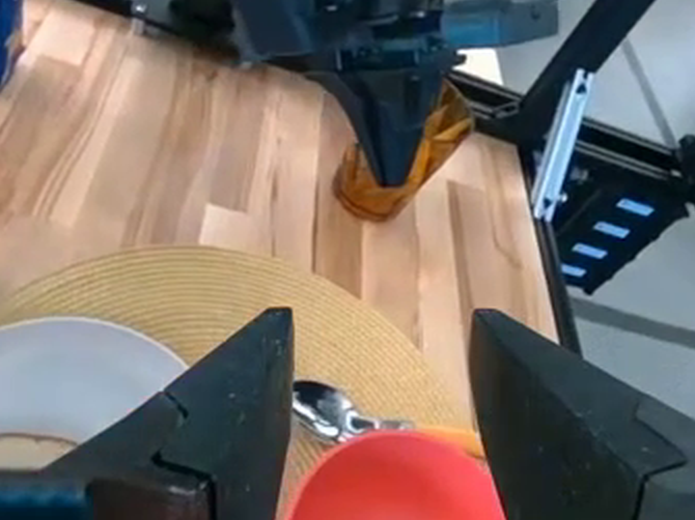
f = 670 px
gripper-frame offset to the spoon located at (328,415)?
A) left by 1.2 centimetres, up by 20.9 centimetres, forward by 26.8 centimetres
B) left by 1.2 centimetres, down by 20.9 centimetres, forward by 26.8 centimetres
B
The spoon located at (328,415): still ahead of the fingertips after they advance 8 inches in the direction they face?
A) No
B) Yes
B
